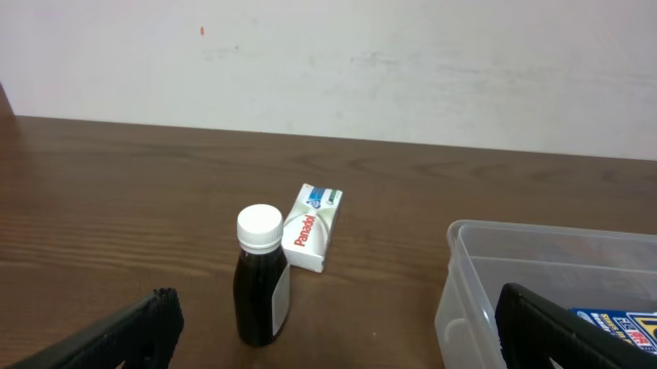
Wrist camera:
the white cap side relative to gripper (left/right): Left
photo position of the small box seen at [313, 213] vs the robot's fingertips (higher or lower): Higher
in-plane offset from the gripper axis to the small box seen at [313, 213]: Left by 0.019 metres, then down by 0.117 metres
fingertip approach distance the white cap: 0.115 metres
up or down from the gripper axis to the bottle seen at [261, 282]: Down
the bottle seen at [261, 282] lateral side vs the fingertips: Left
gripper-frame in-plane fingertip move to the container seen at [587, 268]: Right by 0.207 metres, then down by 0.105 metres
